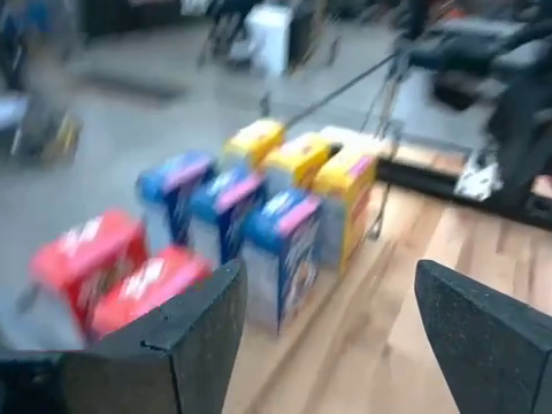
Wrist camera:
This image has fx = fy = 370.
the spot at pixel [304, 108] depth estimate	337.7 cm
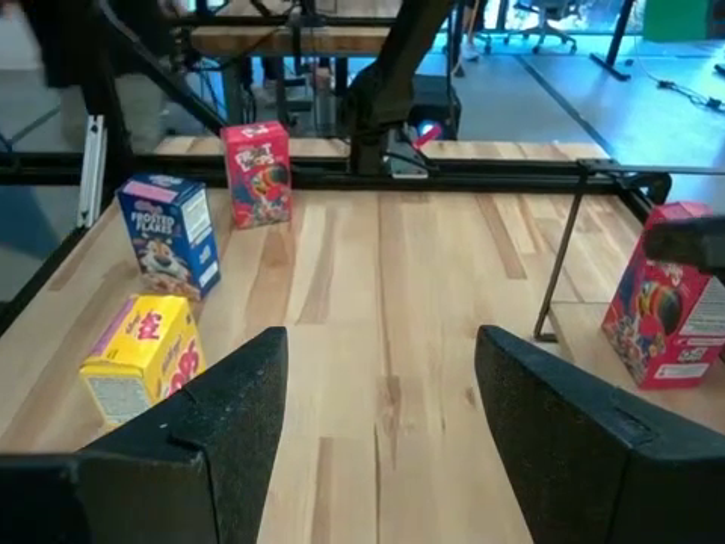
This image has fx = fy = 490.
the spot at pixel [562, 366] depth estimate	8.4 cm
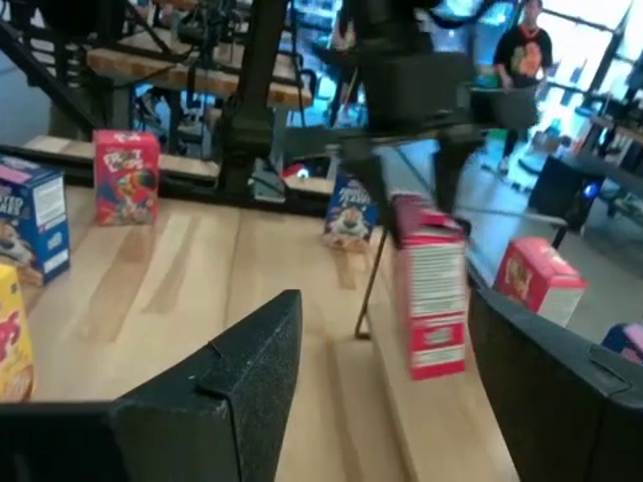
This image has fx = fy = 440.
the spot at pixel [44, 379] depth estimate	38.5 cm
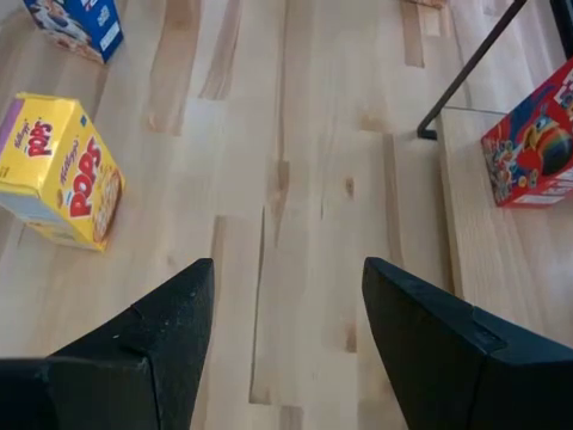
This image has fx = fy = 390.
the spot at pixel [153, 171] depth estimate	36.3 cm
